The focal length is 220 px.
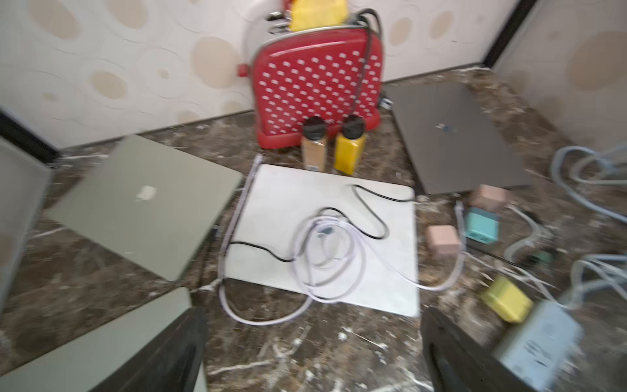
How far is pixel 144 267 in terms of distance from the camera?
1.166 feet

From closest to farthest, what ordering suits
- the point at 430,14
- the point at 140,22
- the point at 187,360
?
1. the point at 187,360
2. the point at 140,22
3. the point at 430,14

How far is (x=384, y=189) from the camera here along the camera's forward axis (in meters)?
0.419

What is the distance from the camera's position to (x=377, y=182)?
0.429 m

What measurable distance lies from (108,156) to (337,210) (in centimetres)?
50.0

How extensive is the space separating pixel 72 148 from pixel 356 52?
67.8 cm

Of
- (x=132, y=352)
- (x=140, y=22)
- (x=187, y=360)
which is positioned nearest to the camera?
(x=187, y=360)

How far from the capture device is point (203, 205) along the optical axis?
412 millimetres

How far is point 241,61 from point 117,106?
0.296m

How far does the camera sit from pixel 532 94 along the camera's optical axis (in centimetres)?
59.0

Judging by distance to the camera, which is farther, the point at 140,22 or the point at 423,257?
the point at 140,22

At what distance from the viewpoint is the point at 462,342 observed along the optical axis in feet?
0.236

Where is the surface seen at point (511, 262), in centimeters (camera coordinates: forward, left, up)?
(36.2, -33.2, -10.3)

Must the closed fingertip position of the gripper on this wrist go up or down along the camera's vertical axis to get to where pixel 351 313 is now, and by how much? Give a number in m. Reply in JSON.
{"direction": "down", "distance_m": 0.114}

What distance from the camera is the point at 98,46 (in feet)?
1.351

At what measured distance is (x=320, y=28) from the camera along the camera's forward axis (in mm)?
365

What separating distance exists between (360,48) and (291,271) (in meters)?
0.365

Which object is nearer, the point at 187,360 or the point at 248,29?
the point at 187,360

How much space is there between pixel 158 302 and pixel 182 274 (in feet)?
0.149

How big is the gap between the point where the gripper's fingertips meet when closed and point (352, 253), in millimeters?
274

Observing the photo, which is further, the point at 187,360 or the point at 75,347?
the point at 75,347

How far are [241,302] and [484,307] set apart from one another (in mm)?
367

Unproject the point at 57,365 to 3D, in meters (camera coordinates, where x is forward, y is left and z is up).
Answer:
(0.292, 0.337, -0.212)

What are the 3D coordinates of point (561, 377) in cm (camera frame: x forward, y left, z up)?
(29.2, -33.6, -22.7)

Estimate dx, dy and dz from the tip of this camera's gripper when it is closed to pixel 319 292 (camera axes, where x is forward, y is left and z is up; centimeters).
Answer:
(23.5, -1.4, -8.6)

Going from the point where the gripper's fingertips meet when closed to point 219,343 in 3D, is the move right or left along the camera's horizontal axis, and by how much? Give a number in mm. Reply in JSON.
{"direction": "left", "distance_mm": 129}

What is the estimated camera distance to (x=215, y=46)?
46.4 cm
